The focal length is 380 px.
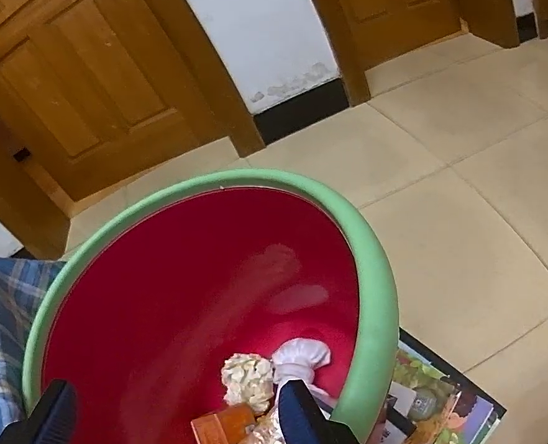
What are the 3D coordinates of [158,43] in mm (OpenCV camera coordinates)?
(-362, -645, 1208)

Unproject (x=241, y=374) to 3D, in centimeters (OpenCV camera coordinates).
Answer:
(-3.1, 15.9, 37.9)

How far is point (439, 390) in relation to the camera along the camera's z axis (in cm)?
34.8

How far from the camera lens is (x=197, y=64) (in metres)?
1.102

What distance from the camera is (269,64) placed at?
1177mm

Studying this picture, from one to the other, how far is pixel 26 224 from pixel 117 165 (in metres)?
0.463

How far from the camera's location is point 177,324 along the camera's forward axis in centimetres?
34.1

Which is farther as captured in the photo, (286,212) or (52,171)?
(52,171)

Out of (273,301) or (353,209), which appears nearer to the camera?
(353,209)

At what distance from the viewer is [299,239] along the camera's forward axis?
27.5cm

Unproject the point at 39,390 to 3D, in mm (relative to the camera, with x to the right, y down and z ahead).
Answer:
(-155, 112, 204)

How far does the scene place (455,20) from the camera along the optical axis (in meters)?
1.534

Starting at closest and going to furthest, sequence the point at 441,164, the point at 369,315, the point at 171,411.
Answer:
the point at 369,315, the point at 171,411, the point at 441,164

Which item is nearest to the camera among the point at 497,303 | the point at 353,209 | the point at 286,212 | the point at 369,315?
the point at 369,315

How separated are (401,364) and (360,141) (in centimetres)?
90.9

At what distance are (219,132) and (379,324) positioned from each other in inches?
55.40

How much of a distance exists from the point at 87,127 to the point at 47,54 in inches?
13.83

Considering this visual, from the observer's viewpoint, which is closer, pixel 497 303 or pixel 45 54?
pixel 497 303

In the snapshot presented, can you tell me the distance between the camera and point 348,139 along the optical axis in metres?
1.213

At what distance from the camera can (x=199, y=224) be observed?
0.954ft

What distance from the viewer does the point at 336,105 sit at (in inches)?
52.01

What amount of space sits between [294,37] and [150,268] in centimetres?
107.5

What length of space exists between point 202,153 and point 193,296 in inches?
47.29
